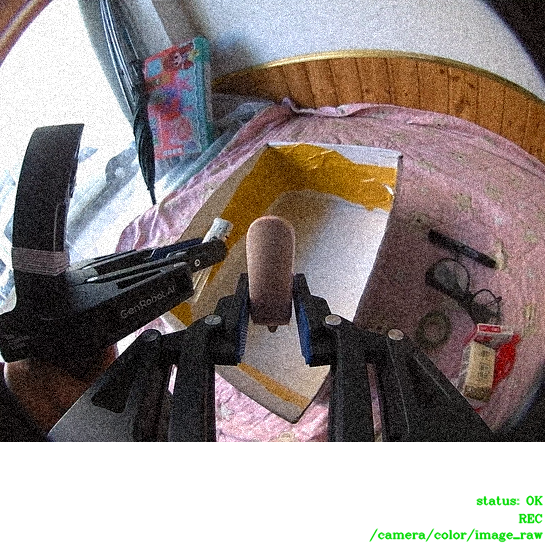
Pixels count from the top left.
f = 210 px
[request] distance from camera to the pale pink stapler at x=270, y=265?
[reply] 9.6 cm.
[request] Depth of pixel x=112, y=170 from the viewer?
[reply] 308.3 cm.
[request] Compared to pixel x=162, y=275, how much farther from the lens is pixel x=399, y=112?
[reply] 37.4 cm.
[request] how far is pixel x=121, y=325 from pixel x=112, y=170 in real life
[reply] 435.0 cm.
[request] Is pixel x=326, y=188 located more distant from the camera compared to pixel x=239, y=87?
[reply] No.
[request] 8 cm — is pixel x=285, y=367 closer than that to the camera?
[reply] No.
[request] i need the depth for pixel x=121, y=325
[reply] 6.1 cm.
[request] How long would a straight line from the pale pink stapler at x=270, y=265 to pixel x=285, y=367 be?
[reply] 19.1 cm.
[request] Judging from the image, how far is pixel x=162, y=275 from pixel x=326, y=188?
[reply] 31.7 cm.
